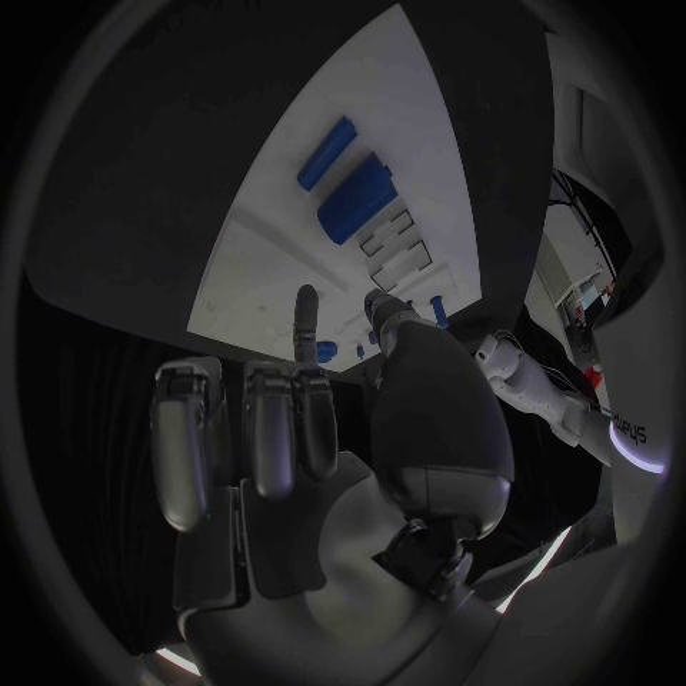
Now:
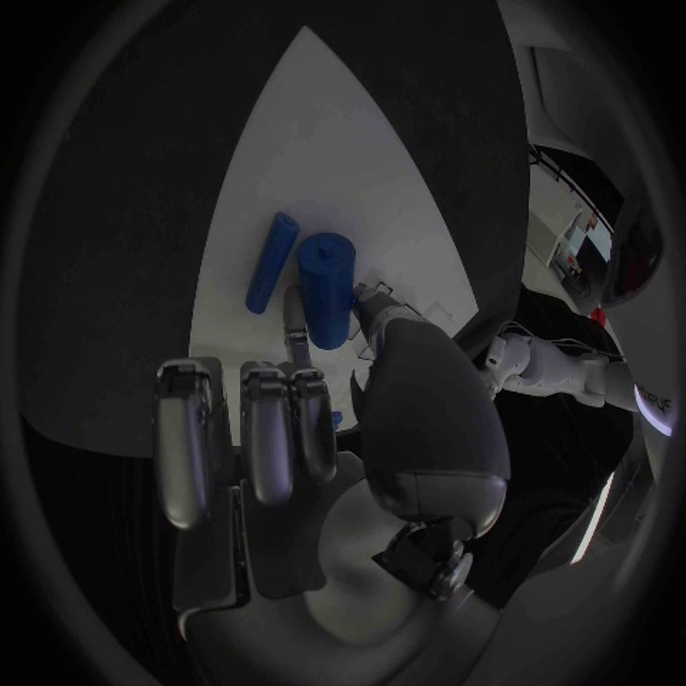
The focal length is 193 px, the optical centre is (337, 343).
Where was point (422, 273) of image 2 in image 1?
[439, 226]
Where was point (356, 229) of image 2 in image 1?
[396, 158]
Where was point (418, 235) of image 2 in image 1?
[443, 188]
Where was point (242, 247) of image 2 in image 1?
[306, 131]
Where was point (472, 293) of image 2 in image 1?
[479, 277]
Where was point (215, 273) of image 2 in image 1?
[277, 143]
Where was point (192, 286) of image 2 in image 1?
[253, 147]
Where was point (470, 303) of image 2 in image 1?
[475, 286]
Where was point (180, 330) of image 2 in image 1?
[226, 187]
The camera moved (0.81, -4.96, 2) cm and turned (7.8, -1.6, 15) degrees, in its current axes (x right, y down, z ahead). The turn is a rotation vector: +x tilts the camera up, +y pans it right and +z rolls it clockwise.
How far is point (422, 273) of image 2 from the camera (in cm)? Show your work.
Match in image 1: (439, 226)
Lens distortion: too large to triangulate
Depth ≈ 17.0 cm
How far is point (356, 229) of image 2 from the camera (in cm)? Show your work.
Match in image 1: (396, 158)
Lens distortion: too large to triangulate
Depth ≈ 11.7 cm
